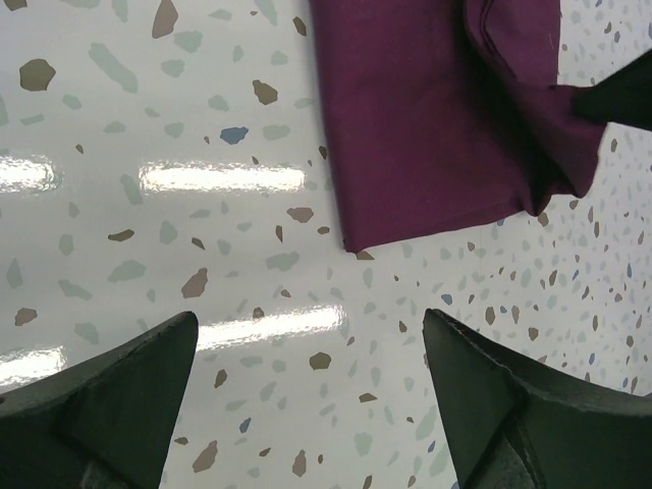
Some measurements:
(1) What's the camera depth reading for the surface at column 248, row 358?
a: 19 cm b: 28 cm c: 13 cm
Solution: b
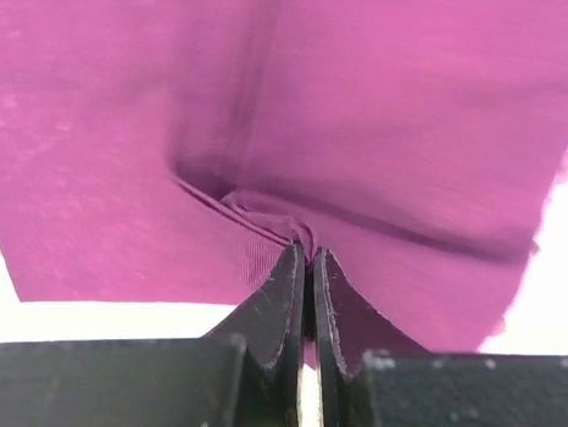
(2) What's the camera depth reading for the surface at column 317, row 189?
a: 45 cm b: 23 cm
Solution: b
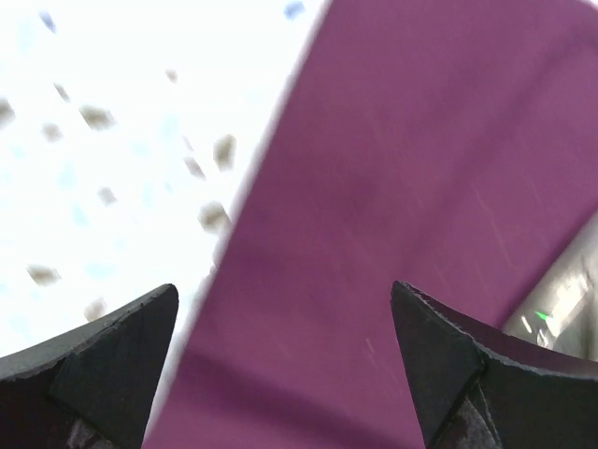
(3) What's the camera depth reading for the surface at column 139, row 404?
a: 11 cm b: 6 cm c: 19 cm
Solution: a
